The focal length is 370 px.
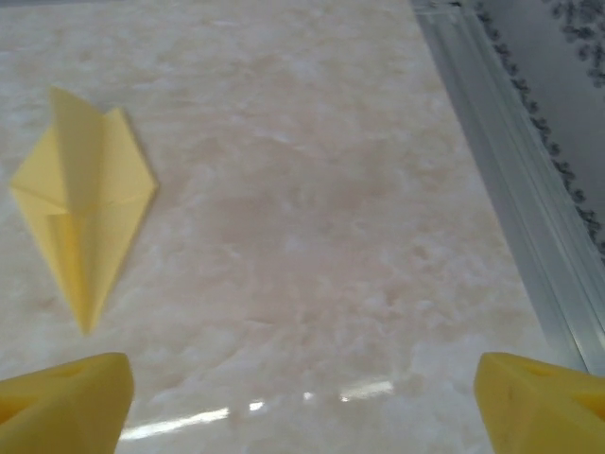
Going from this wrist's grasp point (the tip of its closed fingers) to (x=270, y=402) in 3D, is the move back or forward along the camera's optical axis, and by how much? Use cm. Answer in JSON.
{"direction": "forward", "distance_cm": 17.3}

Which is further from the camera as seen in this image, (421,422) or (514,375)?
(421,422)

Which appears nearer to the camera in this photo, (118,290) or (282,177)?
(118,290)

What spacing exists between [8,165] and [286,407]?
31.4cm

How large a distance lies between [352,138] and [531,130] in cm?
21.3

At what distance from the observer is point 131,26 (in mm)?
396

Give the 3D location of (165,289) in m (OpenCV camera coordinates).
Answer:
(-0.108, 0.046, 0.292)

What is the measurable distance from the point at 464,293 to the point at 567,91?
0.260m

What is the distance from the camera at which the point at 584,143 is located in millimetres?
373

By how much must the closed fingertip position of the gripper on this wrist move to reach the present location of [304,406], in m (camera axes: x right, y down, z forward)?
(0.001, 0.091, 0.173)

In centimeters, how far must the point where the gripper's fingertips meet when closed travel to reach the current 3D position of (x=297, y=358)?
19.5

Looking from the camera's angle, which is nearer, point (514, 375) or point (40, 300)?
point (514, 375)

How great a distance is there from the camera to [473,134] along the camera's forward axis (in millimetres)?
382

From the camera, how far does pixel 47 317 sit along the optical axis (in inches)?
10.93

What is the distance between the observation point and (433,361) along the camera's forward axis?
0.935ft

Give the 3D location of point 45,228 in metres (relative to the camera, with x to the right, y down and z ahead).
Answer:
(-0.211, -0.002, 0.301)

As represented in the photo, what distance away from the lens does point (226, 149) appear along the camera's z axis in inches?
13.57

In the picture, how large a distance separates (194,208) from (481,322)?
257 mm

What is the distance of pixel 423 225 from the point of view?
0.329m

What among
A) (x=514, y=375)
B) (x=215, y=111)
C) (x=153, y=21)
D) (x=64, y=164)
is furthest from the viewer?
(x=153, y=21)

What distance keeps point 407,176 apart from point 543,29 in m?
0.248

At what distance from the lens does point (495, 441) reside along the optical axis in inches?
3.38

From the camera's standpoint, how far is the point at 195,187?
328 millimetres

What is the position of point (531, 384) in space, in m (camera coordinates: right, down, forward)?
(0.045, 0.030, 0.072)

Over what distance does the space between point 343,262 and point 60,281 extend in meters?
0.224

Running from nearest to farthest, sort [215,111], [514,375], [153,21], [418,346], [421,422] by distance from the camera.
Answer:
[514,375], [421,422], [418,346], [215,111], [153,21]

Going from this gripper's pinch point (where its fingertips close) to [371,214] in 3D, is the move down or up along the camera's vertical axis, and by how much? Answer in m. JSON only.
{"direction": "up", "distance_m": 0.050}
